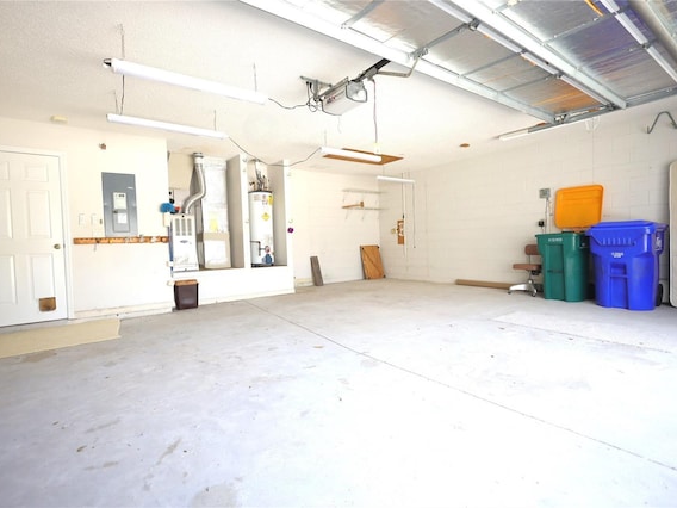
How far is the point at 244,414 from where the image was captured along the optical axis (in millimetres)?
1993

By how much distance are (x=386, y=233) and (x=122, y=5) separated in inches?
299

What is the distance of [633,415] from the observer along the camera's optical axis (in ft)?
6.11

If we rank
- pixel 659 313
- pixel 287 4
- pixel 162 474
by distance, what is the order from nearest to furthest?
pixel 162 474, pixel 287 4, pixel 659 313

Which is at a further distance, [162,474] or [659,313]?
[659,313]

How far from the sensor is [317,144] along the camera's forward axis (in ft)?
19.6

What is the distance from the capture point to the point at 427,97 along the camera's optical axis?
13.1ft

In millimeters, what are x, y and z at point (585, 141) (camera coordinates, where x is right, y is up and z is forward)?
(4070, 1856, 5507)

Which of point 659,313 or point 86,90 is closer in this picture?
point 86,90

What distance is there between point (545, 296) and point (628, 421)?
4.09 metres

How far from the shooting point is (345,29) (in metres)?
2.50

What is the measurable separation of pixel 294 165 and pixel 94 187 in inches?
150

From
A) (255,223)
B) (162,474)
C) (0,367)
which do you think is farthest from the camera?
(255,223)

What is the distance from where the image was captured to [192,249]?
5.80 m

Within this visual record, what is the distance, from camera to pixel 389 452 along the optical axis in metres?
1.59

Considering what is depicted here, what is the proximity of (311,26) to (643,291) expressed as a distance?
5.05 m

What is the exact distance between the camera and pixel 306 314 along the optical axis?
4776 millimetres

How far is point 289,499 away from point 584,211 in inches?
245

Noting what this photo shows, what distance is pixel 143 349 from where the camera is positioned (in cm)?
332

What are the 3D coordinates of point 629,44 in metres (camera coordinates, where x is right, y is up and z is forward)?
(2.51, 1.80, 2.88)

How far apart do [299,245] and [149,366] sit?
17.5 feet

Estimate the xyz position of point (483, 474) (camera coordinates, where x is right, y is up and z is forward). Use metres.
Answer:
(0.62, -0.95, 1.43)

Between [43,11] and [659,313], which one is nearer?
[43,11]
